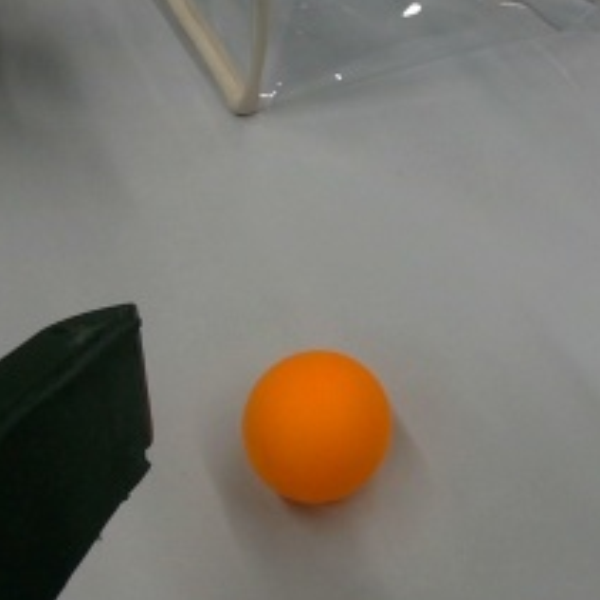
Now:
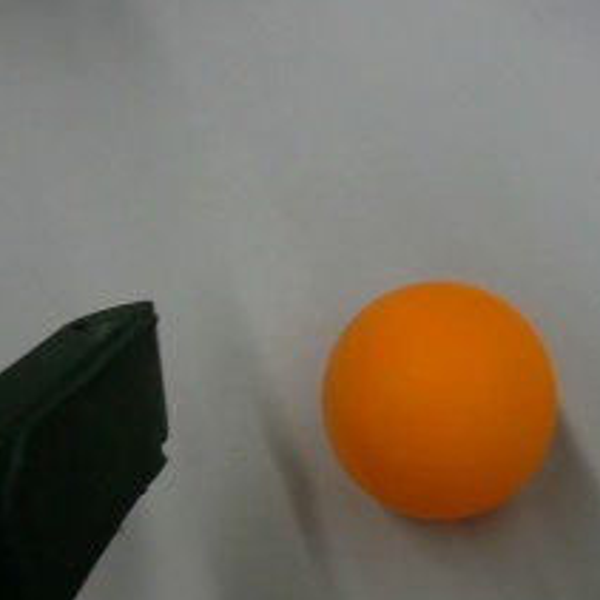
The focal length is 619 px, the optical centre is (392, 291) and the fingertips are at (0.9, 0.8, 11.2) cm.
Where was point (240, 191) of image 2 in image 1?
[184, 297]
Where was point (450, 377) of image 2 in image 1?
[320, 405]
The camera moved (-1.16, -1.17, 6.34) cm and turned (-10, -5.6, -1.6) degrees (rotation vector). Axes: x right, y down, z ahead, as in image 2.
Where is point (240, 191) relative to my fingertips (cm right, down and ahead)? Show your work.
Same point in image 1: (184, 297)
Lens distortion: small
Without the rotation = (184, 297) rotated by (10, 5.6, 1.6) degrees = (248, 184)
Parallax in x = 248 − 240 = 8 px, too small to triangulate
Depth by eye ≈ 14.6 cm
Right of the camera = (x − centre x) × depth ÷ focal length = (240 − 392) × 14.6 ÷ 619 = -3.6 cm
Down from the camera = (y − centre y) × depth ÷ focal length = (191 − 291) × 14.6 ÷ 619 = -2.4 cm
Offset = (right, down, depth) − fingertips = (-3.6, -2.4, 14.6) − (0.9, 0.8, 11.2) = (-4.5, -3.2, 3.4) cm
Between the fingers? no
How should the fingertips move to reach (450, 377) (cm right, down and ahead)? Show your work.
Same point in image 1: (320, 405)
Lens distortion: small
Without the rotation = (320, 405) rotated by (10, 5.6, 1.6) degrees = (380, 294)
Parallax in y = 294 − 377 = -83 px
Pixels from centre = 294 − 291 = 3 px
Depth = (focal length × move down − pixels from centre × move ahead) ÷ parallax = (619 × (-1.17) − 3 × 6.34) ÷ (-83) = (-724.23 − 19.02) ÷ (-83) = -743.25 ÷ (-83) = 9.0 cm
Right of the camera = (x − centre x) × depth ÷ focal length = (450 − 392) × 9.0 ÷ 619 = 0.8 cm
Down from the camera = (y − centre y) × depth ÷ focal length = (377 − 291) × 9.0 ÷ 619 = 1.3 cm
Offset = (right, down, depth) − fingertips = (0.8, 1.3, 9.0) − (0.9, 0.8, 11.2) = (-0.1, 0.5, -2.2) cm
Between the fingers? yes
